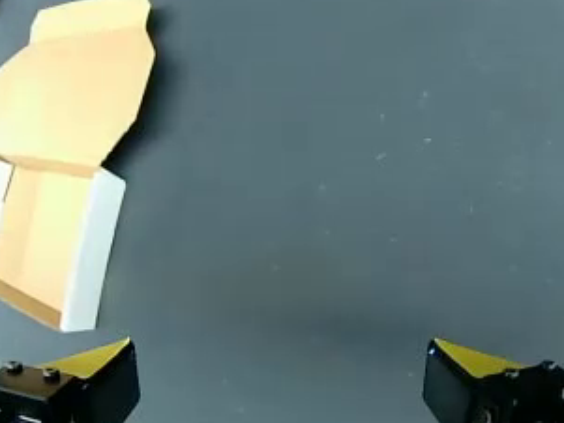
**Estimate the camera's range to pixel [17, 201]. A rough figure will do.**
38 cm

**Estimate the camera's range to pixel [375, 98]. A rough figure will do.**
29 cm

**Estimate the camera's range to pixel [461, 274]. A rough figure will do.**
25 cm

